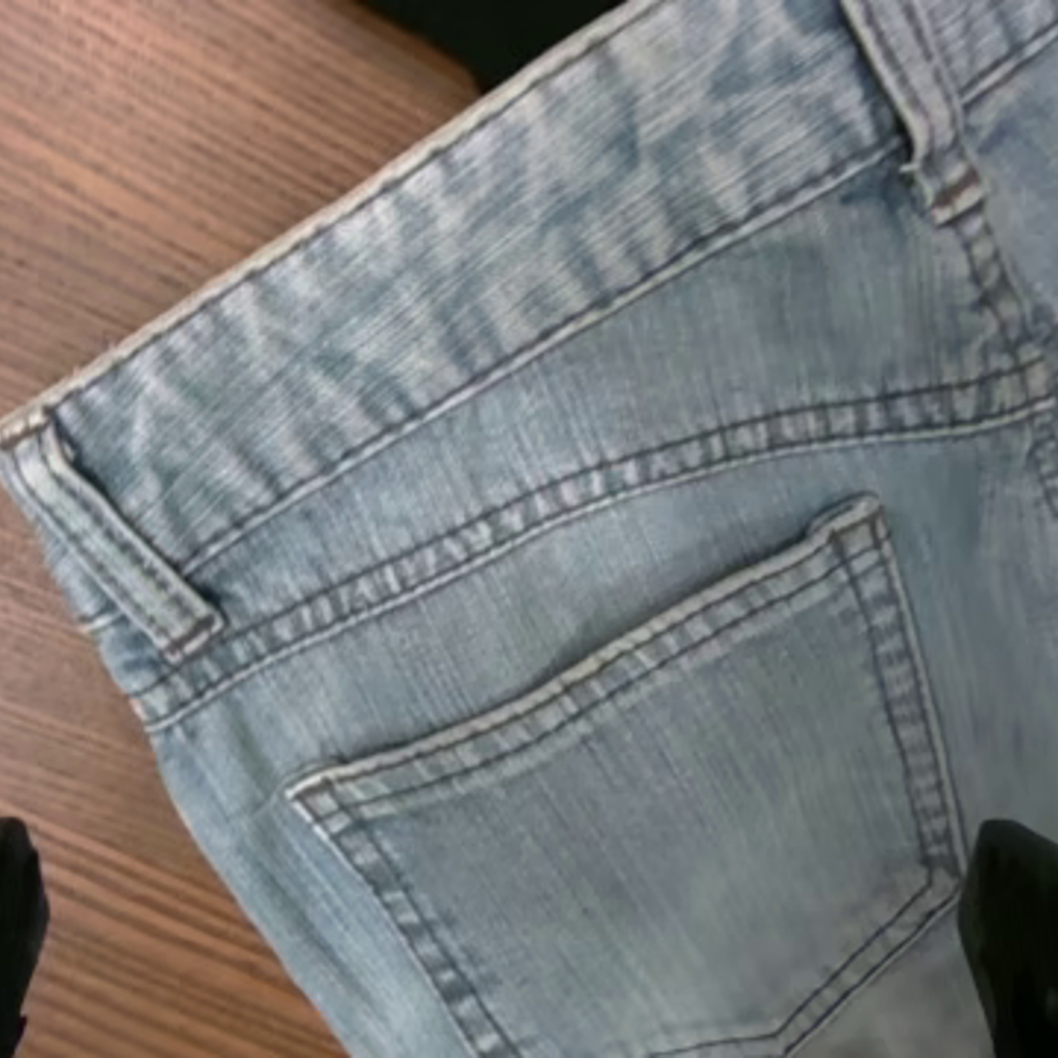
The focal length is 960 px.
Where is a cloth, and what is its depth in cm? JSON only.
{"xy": [774, 489], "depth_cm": 19.4}
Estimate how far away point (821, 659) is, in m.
0.20
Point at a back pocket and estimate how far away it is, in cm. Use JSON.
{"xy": [656, 853], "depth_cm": 21.6}
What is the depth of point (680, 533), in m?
0.20
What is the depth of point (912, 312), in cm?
18.3
